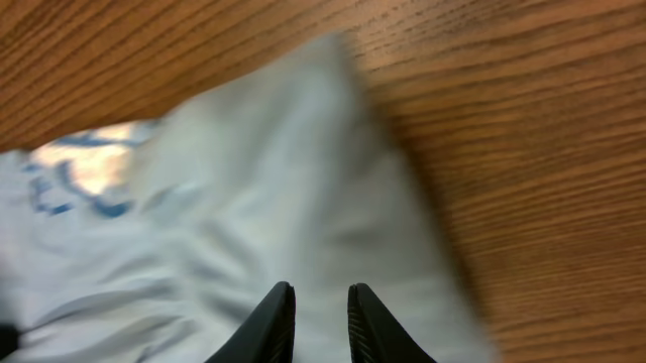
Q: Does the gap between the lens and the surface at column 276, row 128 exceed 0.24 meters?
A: no
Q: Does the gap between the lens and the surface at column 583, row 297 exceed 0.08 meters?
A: yes
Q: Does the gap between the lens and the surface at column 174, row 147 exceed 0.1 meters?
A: yes
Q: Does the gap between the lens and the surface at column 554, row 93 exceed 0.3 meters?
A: no
